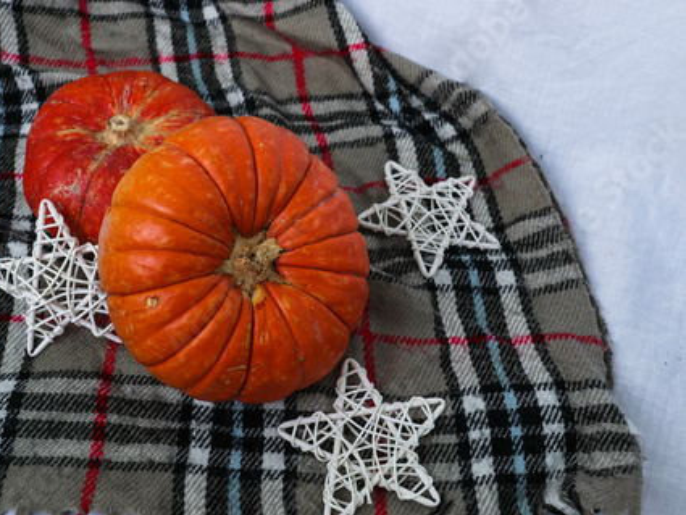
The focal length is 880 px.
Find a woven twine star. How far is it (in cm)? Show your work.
Location: (367, 444)
Edge pixels: (286, 422), (438, 494)
Apparent size = sqrt((438 - 286)^2 + (494 - 422)^2) = 168 px
True size: about 10.8 cm
Depth = focal length * true size / apparent size = 880 * 10.8 / 168 = 56.6 cm
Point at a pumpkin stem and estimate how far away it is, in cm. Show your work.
Location: (252, 262)
Edge pixels: (234, 284), (270, 238)
Apparent size = sqrt((270 - 234)^2 + (284 - 238)^2) = 58 px
True size: about 3.5 cm
Depth = focal length * true size / apparent size = 880 * 3.5 / 58 = 53.1 cm
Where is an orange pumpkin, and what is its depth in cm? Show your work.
Location: (234, 262)
Edge pixels: (196, 123), (270, 401)
Apparent size = sqrt((270 - 196)^2 + (401 - 123)^2) = 288 px
True size: about 17.0 cm
Depth = focal length * true size / apparent size = 880 * 17.0 / 288 = 51.9 cm
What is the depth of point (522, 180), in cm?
65.9
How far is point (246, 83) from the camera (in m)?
0.725
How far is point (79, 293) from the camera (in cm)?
58.7
